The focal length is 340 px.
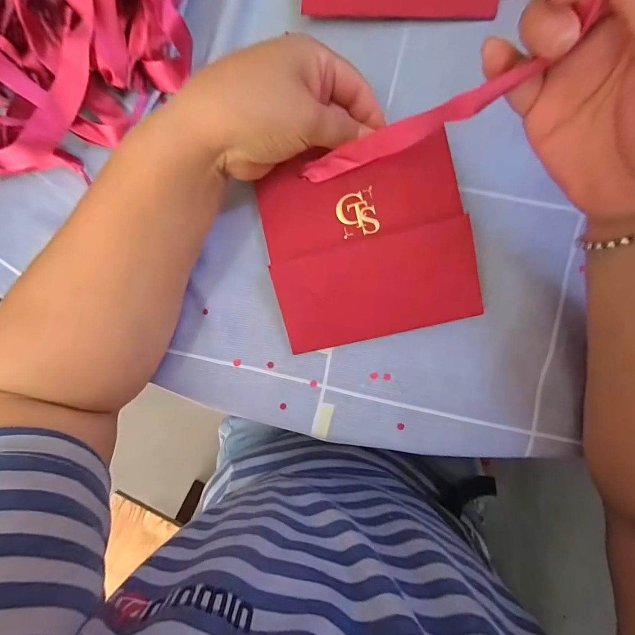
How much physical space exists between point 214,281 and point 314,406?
0.408 feet

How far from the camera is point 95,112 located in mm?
258

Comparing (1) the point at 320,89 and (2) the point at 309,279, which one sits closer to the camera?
(1) the point at 320,89

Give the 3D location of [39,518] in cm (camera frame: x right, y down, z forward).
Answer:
(-14.3, 10.4, 17.3)

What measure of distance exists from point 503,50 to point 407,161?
81mm

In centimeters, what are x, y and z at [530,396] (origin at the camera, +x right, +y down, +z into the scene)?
(15.7, 5.8, 24.7)

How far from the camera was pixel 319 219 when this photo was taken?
238mm

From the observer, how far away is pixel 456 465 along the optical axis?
41.9 cm

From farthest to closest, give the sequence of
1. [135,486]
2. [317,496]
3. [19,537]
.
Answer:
1. [135,486]
2. [317,496]
3. [19,537]

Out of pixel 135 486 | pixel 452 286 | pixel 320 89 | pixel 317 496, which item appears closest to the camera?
pixel 320 89

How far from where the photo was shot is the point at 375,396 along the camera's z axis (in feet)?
0.840

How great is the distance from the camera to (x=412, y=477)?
0.394 m

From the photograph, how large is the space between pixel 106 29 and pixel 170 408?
2.034 feet

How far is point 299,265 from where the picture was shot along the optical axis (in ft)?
0.797

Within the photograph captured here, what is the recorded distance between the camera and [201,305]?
262 mm

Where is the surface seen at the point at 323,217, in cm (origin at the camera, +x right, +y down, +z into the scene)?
(0.4, -7.1, 23.7)

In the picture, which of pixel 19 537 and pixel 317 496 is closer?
pixel 19 537

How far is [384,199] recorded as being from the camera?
0.230 m

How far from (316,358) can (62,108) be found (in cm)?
26.3

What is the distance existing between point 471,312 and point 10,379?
297 mm

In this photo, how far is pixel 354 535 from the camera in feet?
0.768

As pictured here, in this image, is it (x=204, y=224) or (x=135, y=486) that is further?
(x=135, y=486)

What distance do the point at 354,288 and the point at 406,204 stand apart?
0.222 ft
